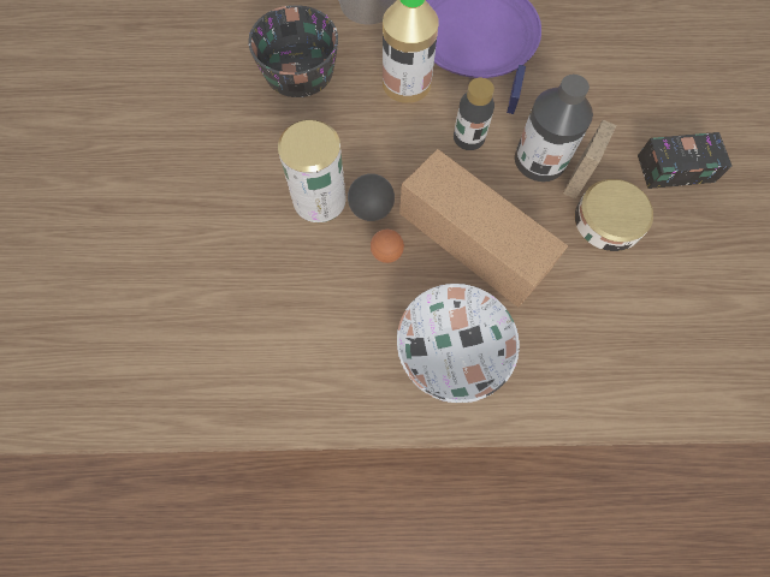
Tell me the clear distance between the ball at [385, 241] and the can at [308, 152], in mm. 57 millimeters
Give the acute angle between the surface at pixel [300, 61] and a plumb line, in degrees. 90°
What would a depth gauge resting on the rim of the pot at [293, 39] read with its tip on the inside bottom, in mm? 53 millimeters
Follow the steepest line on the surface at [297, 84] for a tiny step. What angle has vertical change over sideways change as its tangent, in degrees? 79°
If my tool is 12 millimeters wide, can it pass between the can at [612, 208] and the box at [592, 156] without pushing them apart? no
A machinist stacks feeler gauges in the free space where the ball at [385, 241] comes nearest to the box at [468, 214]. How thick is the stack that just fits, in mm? 31 millimeters
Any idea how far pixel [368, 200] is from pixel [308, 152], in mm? 95 millimeters
